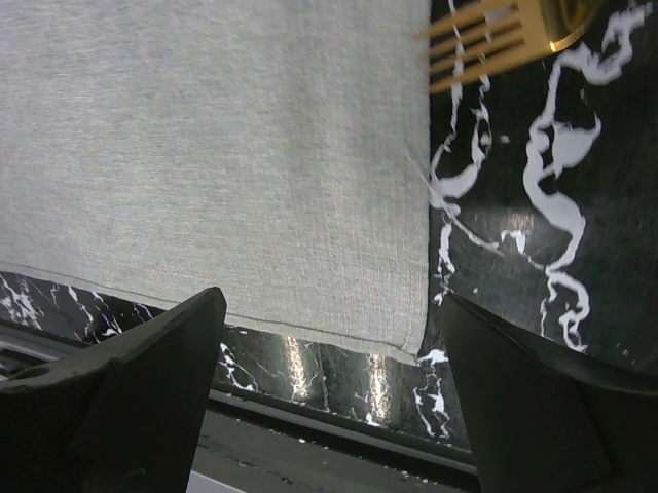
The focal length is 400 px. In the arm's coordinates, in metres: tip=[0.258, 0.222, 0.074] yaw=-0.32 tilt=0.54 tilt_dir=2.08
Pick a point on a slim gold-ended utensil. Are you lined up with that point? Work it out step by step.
Slim gold-ended utensil: at (495, 36)
Where the gripper would land: (383, 230)
Error right in the image: about 0.037 m
Error up in the image: about 0.087 m
Image right, in the arm's axes = (cos(yaw), sin(yaw)) = (cos(-0.32), sin(-0.32)) = (0.949, -0.315)
Image up, in the arm's axes = (-sin(yaw), cos(yaw)) = (0.315, 0.949)
Move = error right * image right + error up * image up = 0.037 * (0.949, -0.315) + 0.087 * (0.315, 0.949) = (0.063, 0.071) m
Target = tip + move = (0.258, 0.222) + (0.063, 0.071) = (0.321, 0.293) m
Distance to move = sqrt(0.063^2 + 0.071^2) = 0.095 m
Lined up (within 0.02 m)? 0.095 >= 0.02, so no
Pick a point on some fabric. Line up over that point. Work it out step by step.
Fabric: at (195, 144)
Where the gripper would land: (383, 230)
Error right in the image: about -0.107 m
Error up in the image: about 0.034 m
Image right, in the arm's axes = (cos(yaw), sin(yaw)) = (cos(-0.32), sin(-0.32)) = (0.949, -0.315)
Image up, in the arm's axes = (-sin(yaw), cos(yaw)) = (0.315, 0.949)
Move = error right * image right + error up * image up = -0.107 * (0.949, -0.315) + 0.034 * (0.315, 0.949) = (-0.091, 0.066) m
Target = tip + move = (0.258, 0.222) + (-0.091, 0.066) = (0.167, 0.288) m
Distance to move = sqrt((-0.091)^2 + 0.066^2) = 0.112 m
Lined up to begin with (within 0.02 m)? 0.112 >= 0.02, so no
